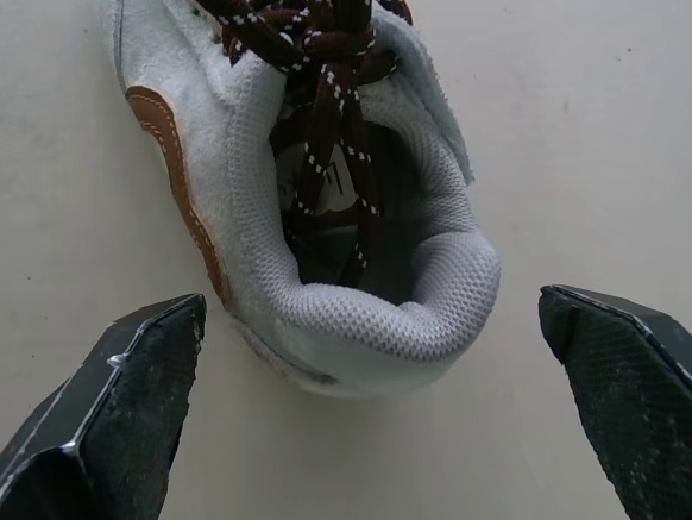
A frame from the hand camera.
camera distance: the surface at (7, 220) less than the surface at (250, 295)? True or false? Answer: False.
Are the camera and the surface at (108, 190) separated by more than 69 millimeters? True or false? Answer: True.
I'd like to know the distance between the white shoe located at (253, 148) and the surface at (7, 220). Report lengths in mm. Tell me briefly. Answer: About 92 millimeters, straight-line.
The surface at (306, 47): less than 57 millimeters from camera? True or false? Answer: False.
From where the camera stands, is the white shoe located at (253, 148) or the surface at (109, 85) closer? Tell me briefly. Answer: It's the white shoe located at (253, 148).
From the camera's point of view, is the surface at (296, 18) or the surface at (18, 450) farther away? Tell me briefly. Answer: The surface at (296, 18), by depth.
